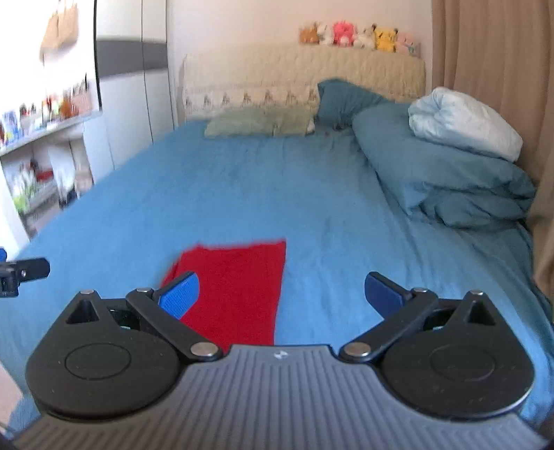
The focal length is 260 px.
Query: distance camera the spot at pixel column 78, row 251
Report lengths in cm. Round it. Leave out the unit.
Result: 59
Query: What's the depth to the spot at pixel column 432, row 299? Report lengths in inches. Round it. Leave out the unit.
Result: 3
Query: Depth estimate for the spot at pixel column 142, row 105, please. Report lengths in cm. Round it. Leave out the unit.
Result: 157
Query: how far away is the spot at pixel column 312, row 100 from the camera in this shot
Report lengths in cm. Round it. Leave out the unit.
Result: 163
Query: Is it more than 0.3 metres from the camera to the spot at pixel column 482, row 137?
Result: yes
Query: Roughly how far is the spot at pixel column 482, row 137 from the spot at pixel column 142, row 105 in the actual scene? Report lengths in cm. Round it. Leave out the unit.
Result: 199
